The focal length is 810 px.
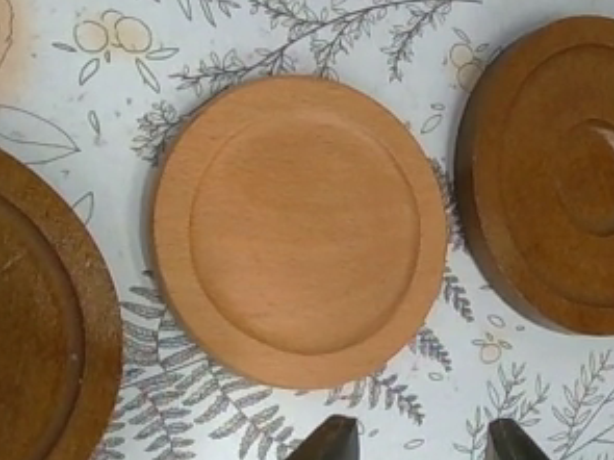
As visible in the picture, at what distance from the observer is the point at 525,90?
0.260 meters

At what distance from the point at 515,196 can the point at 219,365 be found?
0.107 m

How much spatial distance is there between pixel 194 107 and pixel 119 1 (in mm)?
32

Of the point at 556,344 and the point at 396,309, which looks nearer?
the point at 396,309

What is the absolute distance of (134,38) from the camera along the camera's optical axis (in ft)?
0.755

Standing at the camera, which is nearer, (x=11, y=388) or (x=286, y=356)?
(x=11, y=388)

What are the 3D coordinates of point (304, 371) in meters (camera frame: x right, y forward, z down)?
(0.000, 0.235, 0.041)

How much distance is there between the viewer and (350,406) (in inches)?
9.68

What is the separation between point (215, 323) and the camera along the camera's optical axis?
0.742 feet

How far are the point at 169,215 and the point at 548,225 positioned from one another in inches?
4.80

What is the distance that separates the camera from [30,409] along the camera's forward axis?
20.7 centimetres

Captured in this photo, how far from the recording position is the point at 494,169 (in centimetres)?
25.5

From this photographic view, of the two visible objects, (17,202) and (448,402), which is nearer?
(17,202)

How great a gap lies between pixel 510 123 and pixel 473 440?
0.104m

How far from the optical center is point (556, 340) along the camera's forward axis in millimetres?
274

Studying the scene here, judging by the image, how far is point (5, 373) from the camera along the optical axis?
0.676 ft

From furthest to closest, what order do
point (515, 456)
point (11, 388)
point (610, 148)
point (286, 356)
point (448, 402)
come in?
point (610, 148)
point (448, 402)
point (286, 356)
point (11, 388)
point (515, 456)

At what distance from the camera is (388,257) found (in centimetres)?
24.6

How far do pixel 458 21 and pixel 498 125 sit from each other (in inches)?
1.45

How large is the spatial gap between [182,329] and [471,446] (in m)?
0.103

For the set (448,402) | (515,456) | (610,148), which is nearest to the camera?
(515,456)

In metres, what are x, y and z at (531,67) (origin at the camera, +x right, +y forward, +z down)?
(0.073, 0.261, -0.052)

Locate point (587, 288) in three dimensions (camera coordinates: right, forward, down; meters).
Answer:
(0.096, 0.267, 0.019)
